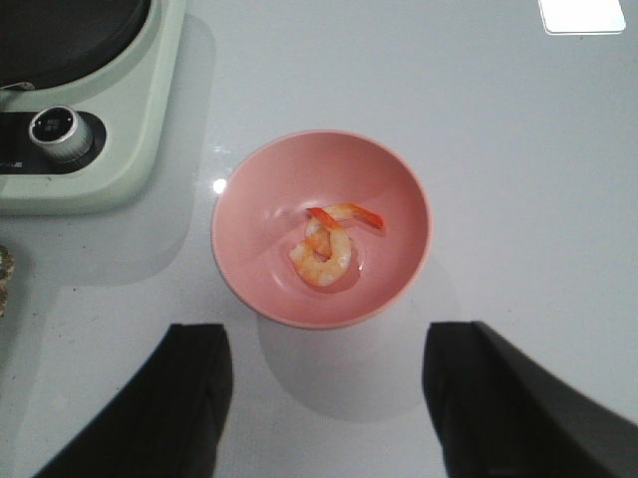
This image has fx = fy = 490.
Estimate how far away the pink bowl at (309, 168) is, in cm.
30.9
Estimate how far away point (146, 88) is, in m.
0.355
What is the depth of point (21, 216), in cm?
38.1
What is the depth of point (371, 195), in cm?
34.4
